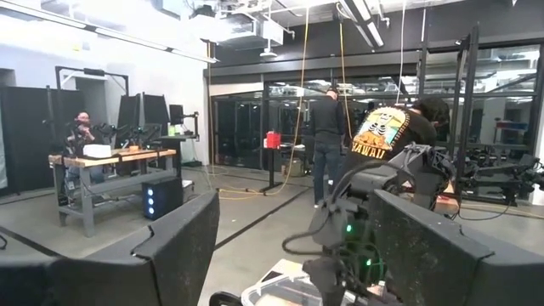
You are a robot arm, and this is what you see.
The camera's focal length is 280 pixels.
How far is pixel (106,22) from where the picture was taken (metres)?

4.05 m.

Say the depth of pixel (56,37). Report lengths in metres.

4.02 m.

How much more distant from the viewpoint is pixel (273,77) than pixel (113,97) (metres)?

1.05 m.

